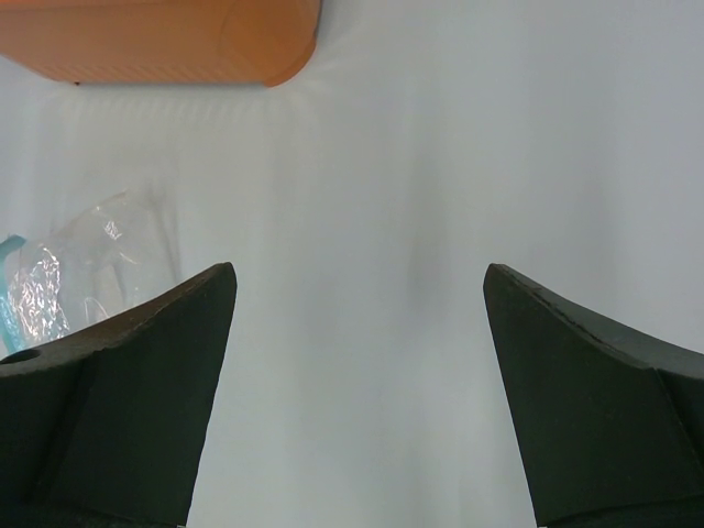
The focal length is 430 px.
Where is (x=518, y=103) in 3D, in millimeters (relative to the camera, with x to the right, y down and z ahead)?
(151, -141, 409)

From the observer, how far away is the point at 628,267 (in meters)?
0.348

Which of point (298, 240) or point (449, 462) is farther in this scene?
point (298, 240)

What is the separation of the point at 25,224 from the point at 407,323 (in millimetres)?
460

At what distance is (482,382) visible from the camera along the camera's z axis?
364mm

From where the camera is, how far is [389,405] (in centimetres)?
37.6

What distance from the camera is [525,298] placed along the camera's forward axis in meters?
0.113

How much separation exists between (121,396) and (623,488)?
0.090m

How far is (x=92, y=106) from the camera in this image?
516 millimetres

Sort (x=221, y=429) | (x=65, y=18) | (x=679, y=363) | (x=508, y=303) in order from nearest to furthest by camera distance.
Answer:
(x=679, y=363), (x=508, y=303), (x=65, y=18), (x=221, y=429)

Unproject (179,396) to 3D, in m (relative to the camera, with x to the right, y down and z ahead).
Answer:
(-0.043, 0.034, 0.102)

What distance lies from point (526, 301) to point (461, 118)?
0.342 m

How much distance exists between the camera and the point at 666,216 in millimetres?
350

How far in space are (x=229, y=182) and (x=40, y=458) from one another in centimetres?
42.1

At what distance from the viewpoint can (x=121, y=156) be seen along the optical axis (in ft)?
1.622

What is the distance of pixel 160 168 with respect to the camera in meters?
0.480

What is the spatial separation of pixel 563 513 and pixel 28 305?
567 mm

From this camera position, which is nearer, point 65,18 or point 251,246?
point 65,18

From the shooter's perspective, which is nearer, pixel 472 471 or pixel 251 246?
pixel 472 471

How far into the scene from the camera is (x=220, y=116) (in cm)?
47.4

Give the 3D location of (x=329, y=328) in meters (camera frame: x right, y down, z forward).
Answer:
(-0.027, 0.068, 0.403)

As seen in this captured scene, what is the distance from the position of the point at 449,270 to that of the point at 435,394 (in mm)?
109

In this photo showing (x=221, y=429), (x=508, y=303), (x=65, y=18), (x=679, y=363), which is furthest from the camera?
(x=221, y=429)
